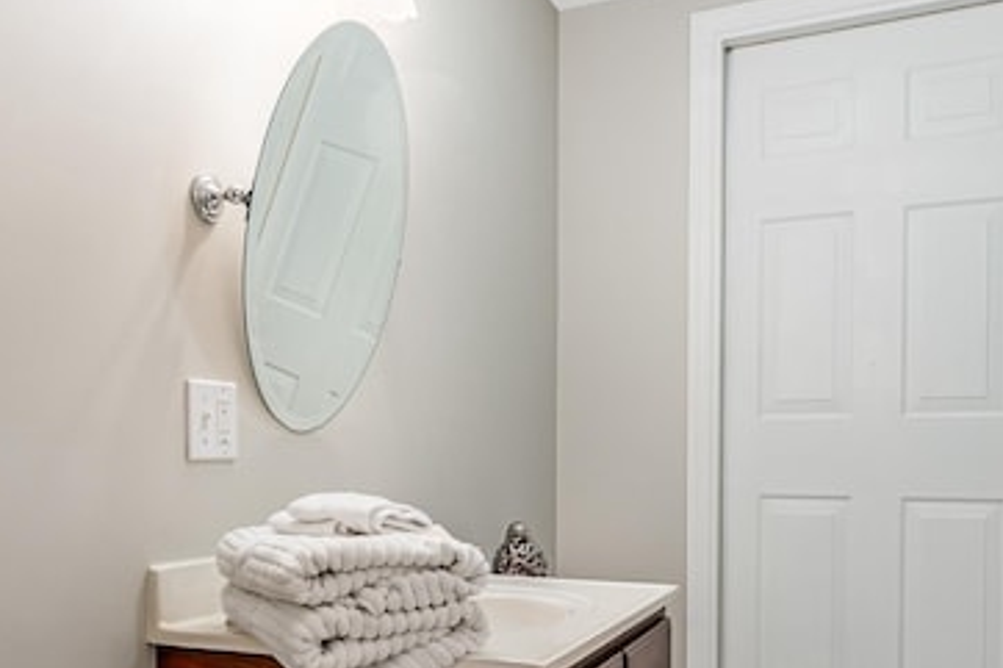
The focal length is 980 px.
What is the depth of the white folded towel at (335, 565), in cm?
111.5
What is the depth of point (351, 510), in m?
1.23
